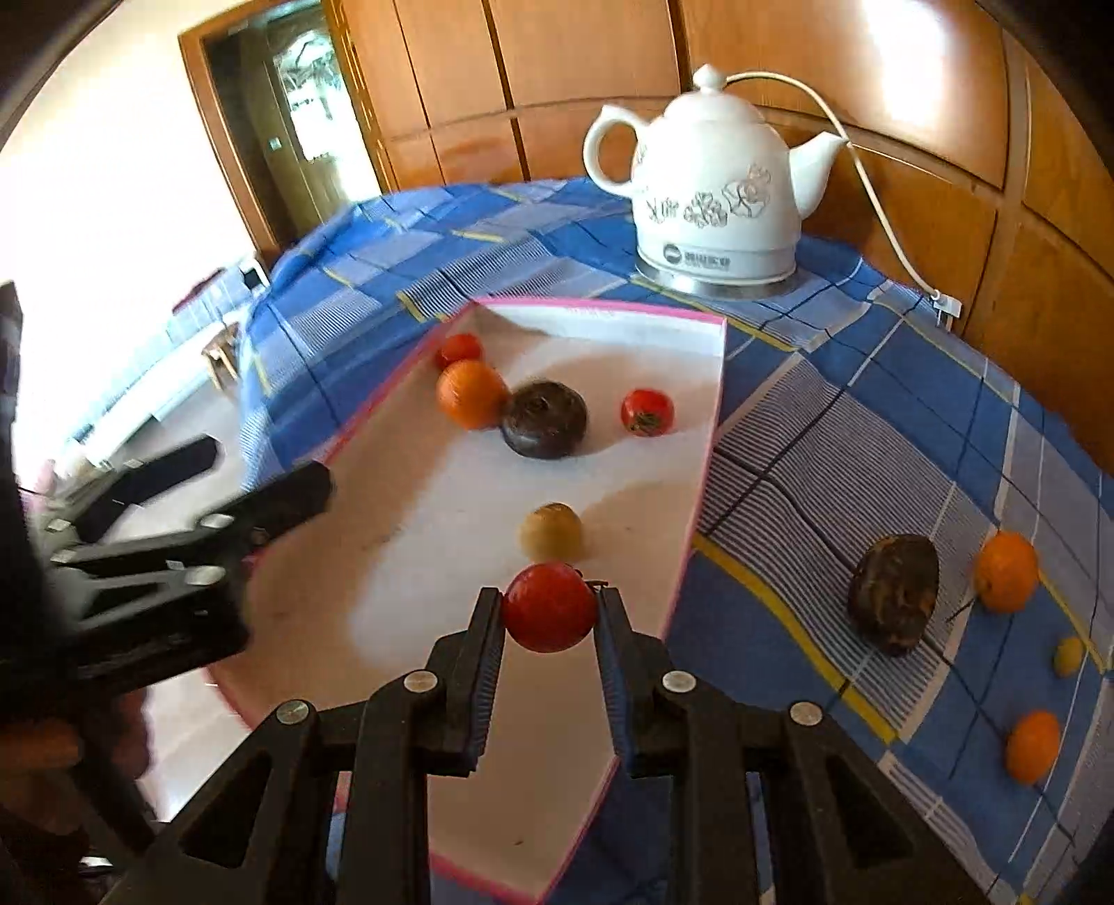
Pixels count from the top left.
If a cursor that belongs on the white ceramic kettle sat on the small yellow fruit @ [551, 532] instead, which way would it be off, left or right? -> left
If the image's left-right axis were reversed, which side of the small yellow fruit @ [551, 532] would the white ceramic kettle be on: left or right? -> left
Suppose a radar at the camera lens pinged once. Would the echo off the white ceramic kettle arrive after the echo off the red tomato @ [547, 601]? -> yes
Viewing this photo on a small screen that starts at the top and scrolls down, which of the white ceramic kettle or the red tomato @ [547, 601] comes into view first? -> the white ceramic kettle
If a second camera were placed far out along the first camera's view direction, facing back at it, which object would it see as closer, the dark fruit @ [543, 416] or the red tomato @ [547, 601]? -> the dark fruit
